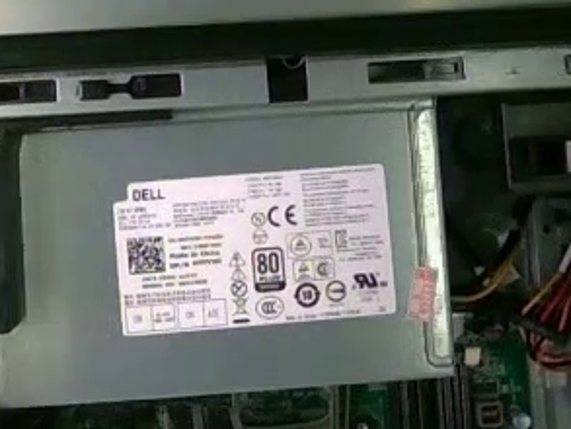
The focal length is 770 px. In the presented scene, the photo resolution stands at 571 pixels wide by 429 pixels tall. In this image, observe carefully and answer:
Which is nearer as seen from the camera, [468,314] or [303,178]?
[303,178]

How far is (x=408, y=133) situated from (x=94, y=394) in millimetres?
114

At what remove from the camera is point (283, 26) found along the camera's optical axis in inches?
8.19

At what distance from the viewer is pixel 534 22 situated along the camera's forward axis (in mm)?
222

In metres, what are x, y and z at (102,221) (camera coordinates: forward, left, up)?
(0.211, 0.051, -0.002)

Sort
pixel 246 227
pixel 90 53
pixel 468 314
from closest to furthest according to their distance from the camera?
pixel 90 53, pixel 246 227, pixel 468 314

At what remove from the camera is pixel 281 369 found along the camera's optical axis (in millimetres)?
222

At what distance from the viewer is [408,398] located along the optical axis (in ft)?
1.222

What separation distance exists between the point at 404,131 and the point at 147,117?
2.88 inches

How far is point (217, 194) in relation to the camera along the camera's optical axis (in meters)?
0.216

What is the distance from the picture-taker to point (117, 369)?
213mm

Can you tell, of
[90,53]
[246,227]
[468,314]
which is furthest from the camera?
[468,314]

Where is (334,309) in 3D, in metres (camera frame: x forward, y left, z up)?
(0.224, -0.013, -0.026)

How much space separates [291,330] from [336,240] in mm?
28

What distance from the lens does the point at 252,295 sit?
0.220 metres

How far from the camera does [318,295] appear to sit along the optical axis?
0.733 ft

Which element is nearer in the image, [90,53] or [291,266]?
[90,53]

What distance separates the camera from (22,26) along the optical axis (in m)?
0.353

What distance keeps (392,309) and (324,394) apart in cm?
14.5

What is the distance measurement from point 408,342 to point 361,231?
0.111 ft

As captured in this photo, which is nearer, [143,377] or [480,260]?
[143,377]

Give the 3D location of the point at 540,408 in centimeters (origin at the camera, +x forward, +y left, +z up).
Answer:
(39.7, -11.8, -9.1)

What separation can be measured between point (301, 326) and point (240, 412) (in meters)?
0.144
